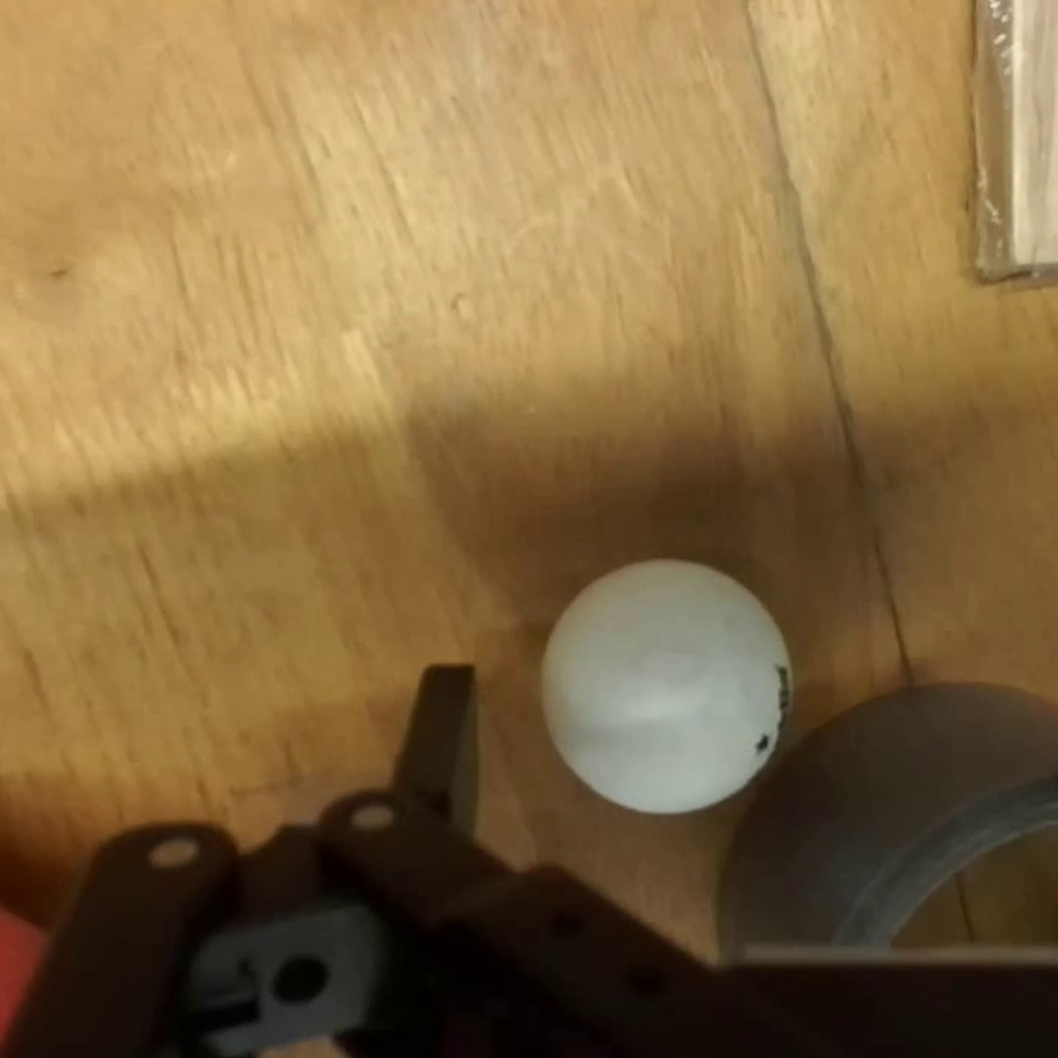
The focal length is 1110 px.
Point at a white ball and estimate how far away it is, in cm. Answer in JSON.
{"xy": [669, 687], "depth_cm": 15.9}
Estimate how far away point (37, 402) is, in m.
0.179
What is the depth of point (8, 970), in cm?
13.9
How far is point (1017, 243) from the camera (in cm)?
18.2
